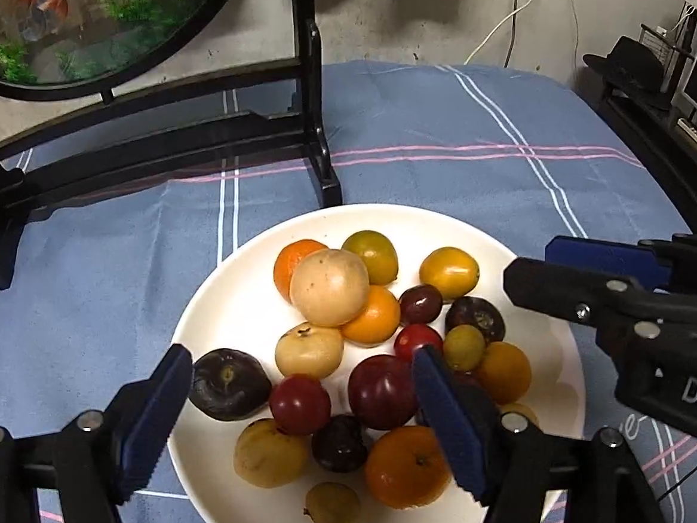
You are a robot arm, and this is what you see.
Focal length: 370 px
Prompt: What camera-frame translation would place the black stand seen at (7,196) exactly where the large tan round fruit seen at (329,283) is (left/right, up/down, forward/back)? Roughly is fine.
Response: right 33cm, down 7cm, back 10cm

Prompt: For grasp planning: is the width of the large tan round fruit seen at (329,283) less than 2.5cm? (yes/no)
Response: no

